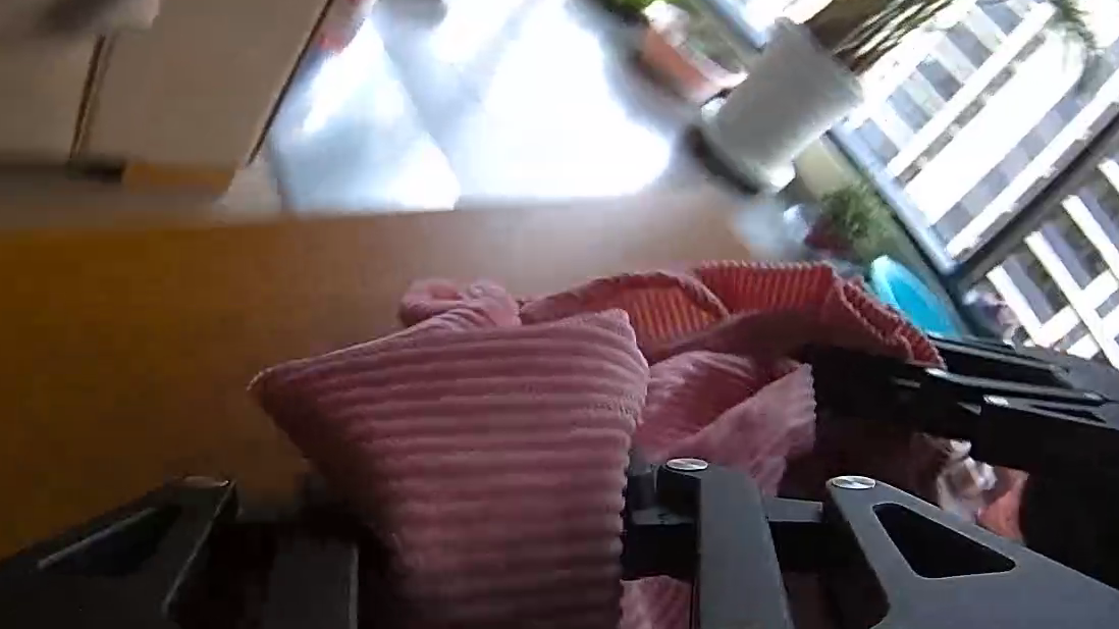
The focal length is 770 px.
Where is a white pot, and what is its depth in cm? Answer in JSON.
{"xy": [796, 92], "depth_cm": 187.6}
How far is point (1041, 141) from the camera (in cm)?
172.3
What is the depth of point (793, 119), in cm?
191.2
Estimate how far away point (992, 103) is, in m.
1.821
